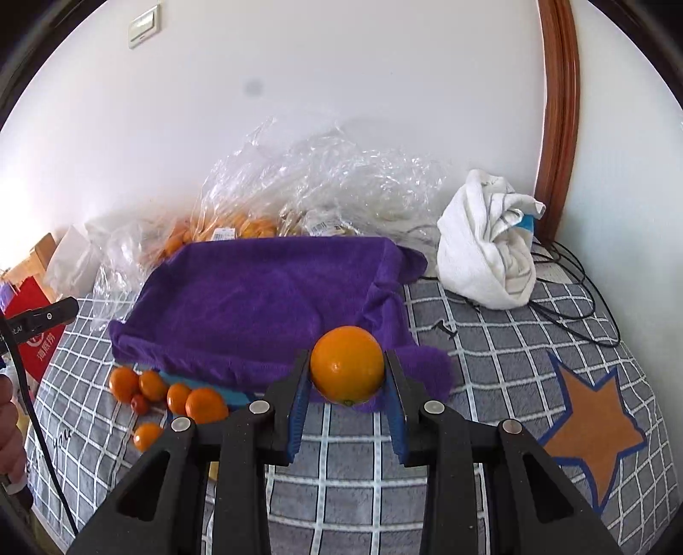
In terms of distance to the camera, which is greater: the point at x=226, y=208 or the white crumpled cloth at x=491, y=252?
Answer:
point at x=226, y=208
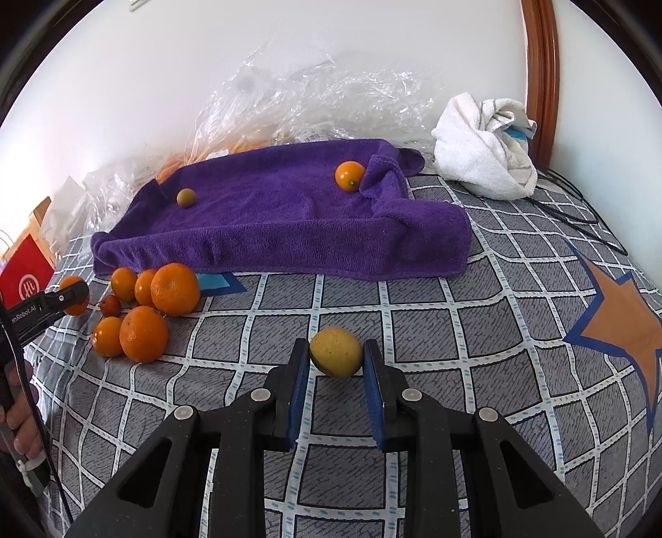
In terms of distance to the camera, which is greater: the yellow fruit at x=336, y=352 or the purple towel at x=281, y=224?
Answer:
purple towel
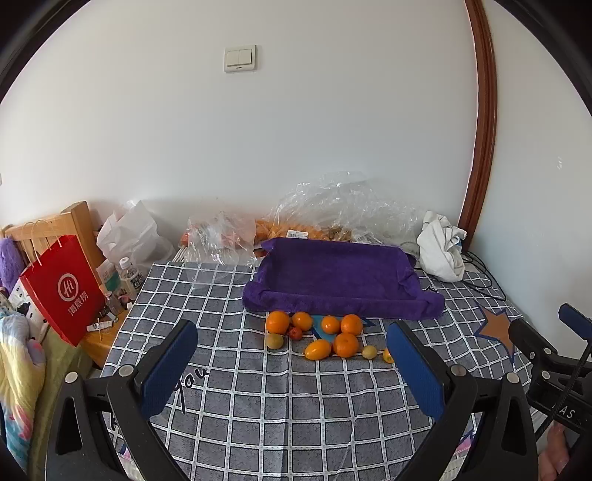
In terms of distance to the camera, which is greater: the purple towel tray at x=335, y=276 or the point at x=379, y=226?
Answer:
point at x=379, y=226
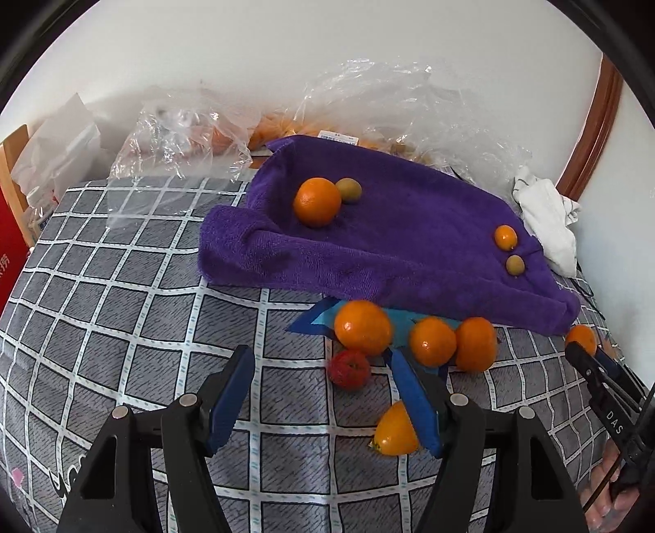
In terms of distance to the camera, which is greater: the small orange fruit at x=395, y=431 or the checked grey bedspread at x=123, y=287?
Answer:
checked grey bedspread
